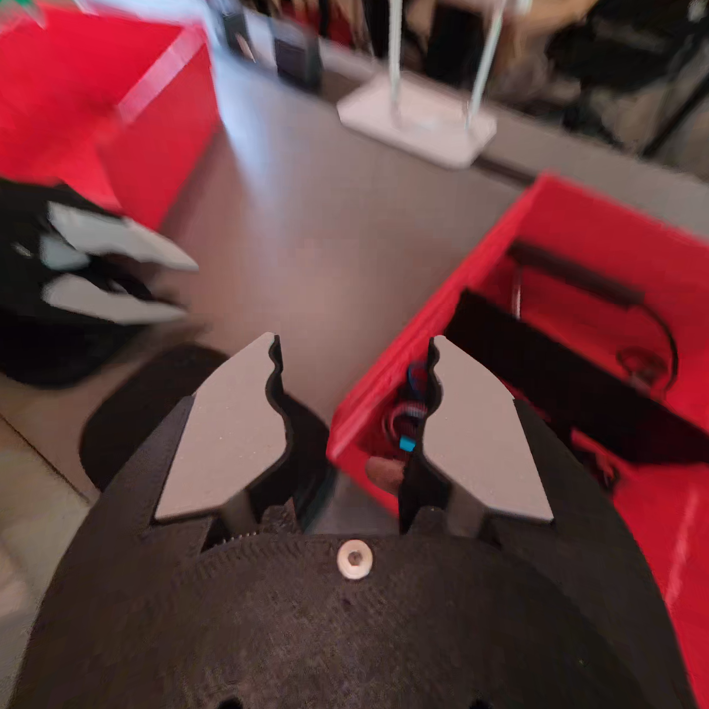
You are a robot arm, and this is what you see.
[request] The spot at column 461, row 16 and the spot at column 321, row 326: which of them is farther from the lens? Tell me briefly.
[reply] The spot at column 461, row 16 is deeper.
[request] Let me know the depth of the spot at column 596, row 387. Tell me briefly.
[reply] About 205mm.
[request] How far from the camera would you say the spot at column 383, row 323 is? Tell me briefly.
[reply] Around 299mm.
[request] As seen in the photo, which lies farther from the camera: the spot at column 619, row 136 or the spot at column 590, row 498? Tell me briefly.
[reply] It's the spot at column 619, row 136.
